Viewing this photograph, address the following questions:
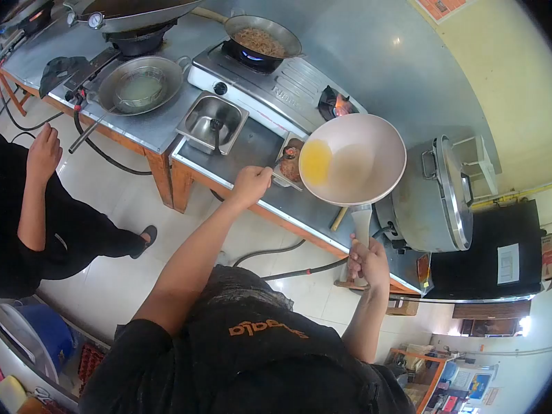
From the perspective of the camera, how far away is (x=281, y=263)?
166.7 cm

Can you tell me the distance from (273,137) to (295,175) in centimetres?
17.4

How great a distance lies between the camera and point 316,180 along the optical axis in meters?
0.62

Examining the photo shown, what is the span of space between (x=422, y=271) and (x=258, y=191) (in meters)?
1.21

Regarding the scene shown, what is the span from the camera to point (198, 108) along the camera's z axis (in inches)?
23.72

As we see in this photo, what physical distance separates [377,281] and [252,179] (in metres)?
0.32

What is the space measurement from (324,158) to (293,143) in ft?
0.36

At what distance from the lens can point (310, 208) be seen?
75.7cm

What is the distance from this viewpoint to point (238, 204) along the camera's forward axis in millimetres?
405

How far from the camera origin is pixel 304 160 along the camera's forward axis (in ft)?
2.06

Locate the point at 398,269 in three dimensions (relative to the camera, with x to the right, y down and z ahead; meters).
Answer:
(0.642, 0.323, 0.945)

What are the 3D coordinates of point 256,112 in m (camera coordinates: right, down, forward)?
(-0.062, -0.314, 0.658)

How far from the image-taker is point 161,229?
1.29 meters

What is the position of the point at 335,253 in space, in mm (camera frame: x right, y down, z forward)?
(250, 192, 849)

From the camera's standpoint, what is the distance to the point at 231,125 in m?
0.65

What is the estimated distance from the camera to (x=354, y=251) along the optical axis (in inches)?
16.22
